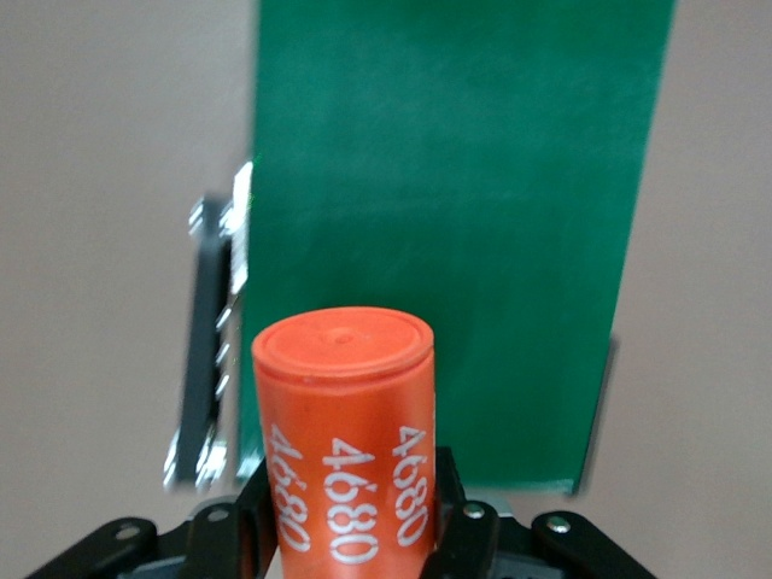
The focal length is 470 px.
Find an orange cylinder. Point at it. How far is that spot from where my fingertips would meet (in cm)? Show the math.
Where the fingertips would meet: at (360, 471), depth ≈ 16.4 cm
Orange cylinder: at (344, 374), depth ≈ 10.4 cm
Ahead = object depth - fingertip depth = 10.4 - 16.4 = -6.0 cm
Right of the fingertips ≈ 0.0 cm
Down from the fingertips ≈ -4.4 cm
Straight-line distance = √(ahead² + right² + down²) = √((-6.0)² + 0.0² + (-4.4)²) = 7.4 cm
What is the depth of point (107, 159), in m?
0.228
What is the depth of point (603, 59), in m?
0.168
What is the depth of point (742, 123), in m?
0.250
